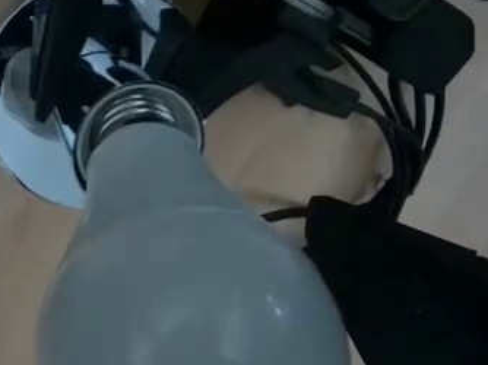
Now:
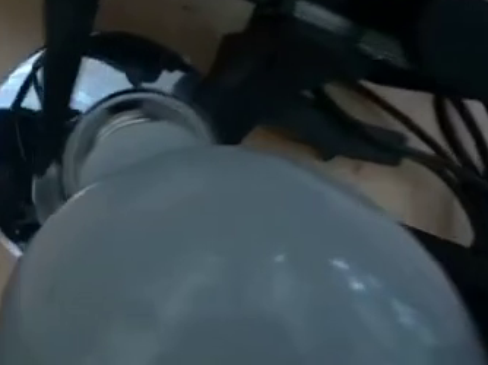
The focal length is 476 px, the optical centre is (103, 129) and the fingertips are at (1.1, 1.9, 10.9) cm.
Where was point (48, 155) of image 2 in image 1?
[52, 104]
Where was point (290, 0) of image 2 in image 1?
out of view
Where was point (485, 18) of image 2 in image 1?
[448, 30]
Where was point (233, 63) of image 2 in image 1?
[222, 27]
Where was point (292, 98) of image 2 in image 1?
[271, 69]
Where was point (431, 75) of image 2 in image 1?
[391, 65]
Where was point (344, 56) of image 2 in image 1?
[322, 38]
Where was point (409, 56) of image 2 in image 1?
[376, 43]
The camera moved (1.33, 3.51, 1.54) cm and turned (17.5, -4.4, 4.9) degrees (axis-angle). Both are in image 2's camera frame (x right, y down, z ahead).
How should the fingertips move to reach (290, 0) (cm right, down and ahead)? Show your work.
In image 1: out of view, so can't triangulate
Depth by eye ≈ 14.4 cm
Right of the camera = (x − centre x) × depth / focal length = (290 − 103) × 14.4 / 476 = 5.7 cm
Down from the camera = (y − centre y) × depth / focal length = (0 − 129) × 14.4 / 476 = -3.9 cm
From the fingertips = (right, down, depth) − fingertips = (5.7, -3.9, 14.4) − (1.1, 1.9, 10.9) = (4.6, -5.8, 3.5) cm
Between the fingers? no
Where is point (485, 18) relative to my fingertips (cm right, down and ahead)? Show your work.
In image 1: (448, 30)
Lens distortion: small
With the camera's turn undone = (448, 30) rotated by (-17.5, 4.4, -4.9) degrees = (493, 144)
Parallax in y = 144 − 18 = 126 px
Pixels from centre = 144 − 129 = 15 px
Depth = (focal length × move down − pixels from centre × move ahead) / parallax = (476 × 3.51 − 15 × 1.54) / 126 = (1670.76 − 23.1) / 126 = 1647.66 / 126 = 13.1 cm
Right of the camera ≈ 10.7 cm
Down from the camera ≈ -3.1 cm
From the fingertips = (right, down, depth) − fingertips = (10.7, -3.1, 13.1) − (1.1, 1.9, 10.9) = (9.6, -5.0, 2.2) cm
Between the fingers? no
